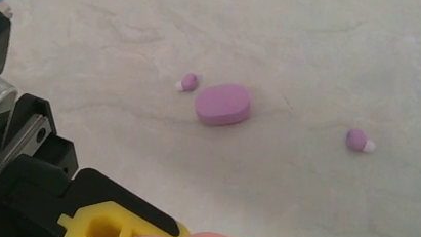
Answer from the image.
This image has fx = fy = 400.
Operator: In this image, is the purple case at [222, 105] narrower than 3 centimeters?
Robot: Nope
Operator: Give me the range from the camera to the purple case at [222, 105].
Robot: Looks like 16.9 inches.
